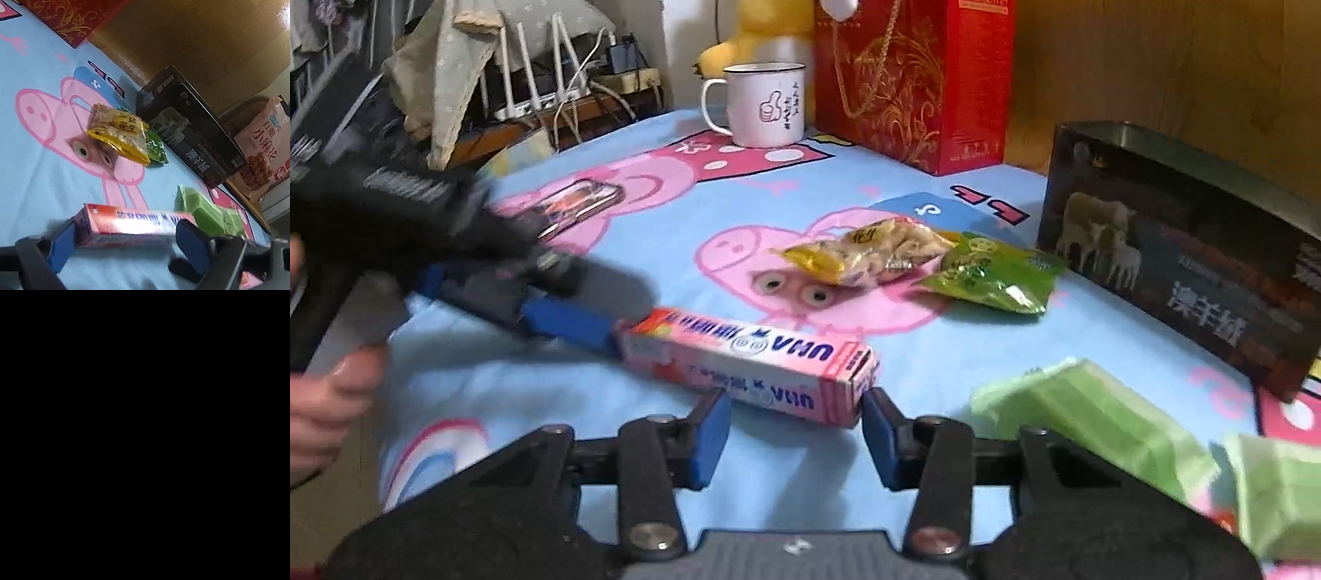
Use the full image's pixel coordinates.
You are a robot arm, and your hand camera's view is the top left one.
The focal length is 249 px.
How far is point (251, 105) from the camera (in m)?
0.561
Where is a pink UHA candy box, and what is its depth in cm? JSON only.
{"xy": [132, 226], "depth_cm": 15.1}
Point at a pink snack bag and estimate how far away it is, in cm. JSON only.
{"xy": [269, 150], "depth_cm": 54.7}
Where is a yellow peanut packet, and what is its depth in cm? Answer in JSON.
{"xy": [121, 134], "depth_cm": 22.6}
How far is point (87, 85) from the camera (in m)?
0.290
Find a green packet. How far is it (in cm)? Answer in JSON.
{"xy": [155, 147], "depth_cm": 30.2}
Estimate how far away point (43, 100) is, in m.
0.207
